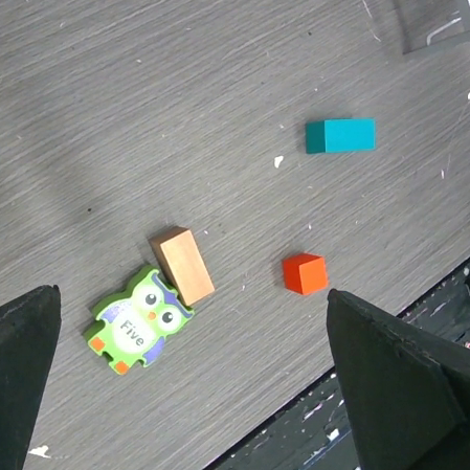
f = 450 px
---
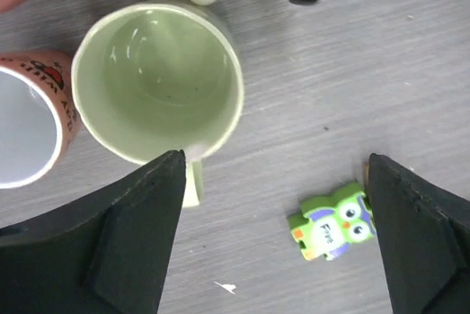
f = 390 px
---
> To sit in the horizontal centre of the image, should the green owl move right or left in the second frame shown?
left
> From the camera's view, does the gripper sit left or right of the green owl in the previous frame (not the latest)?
right
